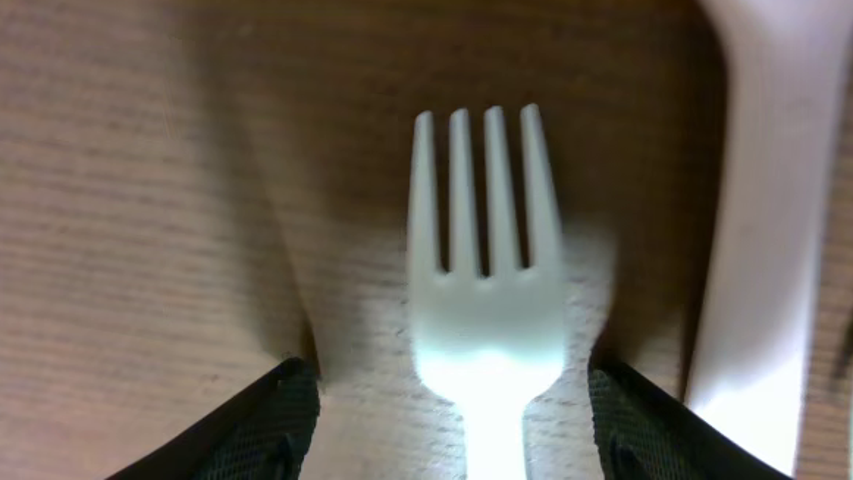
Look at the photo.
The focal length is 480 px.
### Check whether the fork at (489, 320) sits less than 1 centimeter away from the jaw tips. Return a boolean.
False

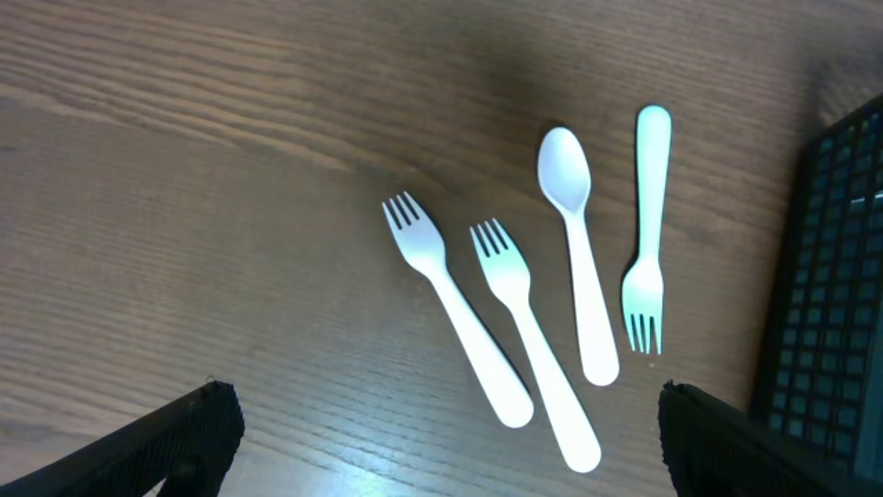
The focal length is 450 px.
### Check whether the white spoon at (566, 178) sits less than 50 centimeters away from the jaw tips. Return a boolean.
True

